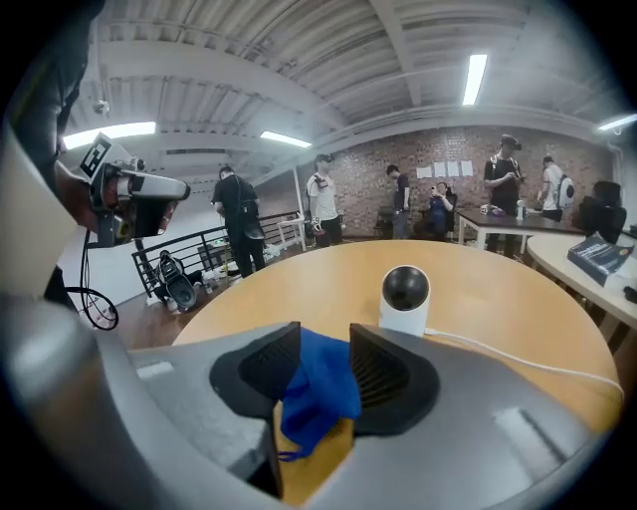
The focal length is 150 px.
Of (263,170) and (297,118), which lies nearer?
(297,118)

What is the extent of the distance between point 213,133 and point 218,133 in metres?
0.108

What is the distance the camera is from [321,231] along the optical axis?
2.019 m

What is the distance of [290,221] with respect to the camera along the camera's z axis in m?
3.598

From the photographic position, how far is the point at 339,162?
136.52 inches

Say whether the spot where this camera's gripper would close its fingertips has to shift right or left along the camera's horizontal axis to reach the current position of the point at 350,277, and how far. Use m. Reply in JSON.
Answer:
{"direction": "right", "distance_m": 0.087}

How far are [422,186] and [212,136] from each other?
14.292 ft

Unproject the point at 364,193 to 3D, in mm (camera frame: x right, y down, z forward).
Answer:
(973, -1358, 3381)

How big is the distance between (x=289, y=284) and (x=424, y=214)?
9.385 ft

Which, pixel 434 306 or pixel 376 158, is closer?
pixel 434 306

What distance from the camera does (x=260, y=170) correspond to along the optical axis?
477.8 cm

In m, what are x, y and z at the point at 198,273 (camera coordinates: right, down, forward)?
(-2.016, 0.359, 2.024)

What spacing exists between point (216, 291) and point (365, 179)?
371.6 cm

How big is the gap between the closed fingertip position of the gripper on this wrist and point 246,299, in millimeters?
361

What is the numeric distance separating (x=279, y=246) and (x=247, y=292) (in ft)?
11.514

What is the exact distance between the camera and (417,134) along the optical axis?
2.300m

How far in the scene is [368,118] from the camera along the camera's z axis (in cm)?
272.1

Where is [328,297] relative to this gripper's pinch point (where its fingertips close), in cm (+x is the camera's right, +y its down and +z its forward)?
(2.0, 5.9, 25.1)

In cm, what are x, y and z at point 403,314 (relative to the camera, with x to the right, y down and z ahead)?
(9.8, 7.8, 16.6)

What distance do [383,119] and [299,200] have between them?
3.116 meters

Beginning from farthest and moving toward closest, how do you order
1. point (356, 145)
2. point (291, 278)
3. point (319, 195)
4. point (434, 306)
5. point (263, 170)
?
point (263, 170), point (356, 145), point (319, 195), point (291, 278), point (434, 306)

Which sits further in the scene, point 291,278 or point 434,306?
point 291,278

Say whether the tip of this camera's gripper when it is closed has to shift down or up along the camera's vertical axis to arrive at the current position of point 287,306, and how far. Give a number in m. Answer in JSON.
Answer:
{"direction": "down", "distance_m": 0.079}

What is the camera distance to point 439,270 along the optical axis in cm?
37.6

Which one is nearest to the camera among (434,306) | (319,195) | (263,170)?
(434,306)

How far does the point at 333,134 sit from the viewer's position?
2.745 m

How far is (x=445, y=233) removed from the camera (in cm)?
206.2
